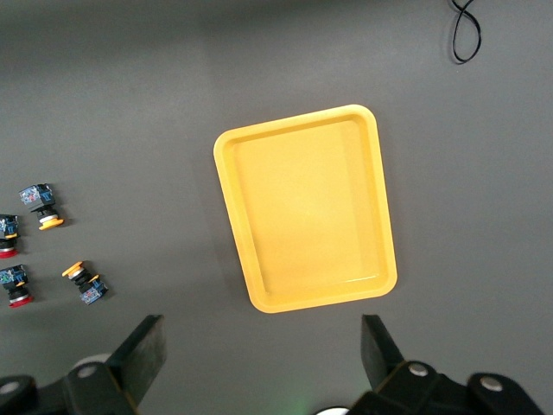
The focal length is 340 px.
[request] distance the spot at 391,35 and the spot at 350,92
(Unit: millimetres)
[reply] about 104 mm
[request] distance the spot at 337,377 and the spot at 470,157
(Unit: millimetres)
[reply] about 487 mm
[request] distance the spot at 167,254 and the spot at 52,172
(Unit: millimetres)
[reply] about 258 mm
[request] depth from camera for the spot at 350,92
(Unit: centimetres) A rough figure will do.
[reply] about 54 cm
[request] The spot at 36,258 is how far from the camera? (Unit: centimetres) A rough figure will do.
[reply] about 65 cm
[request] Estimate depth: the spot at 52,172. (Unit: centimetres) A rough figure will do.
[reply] about 61 cm
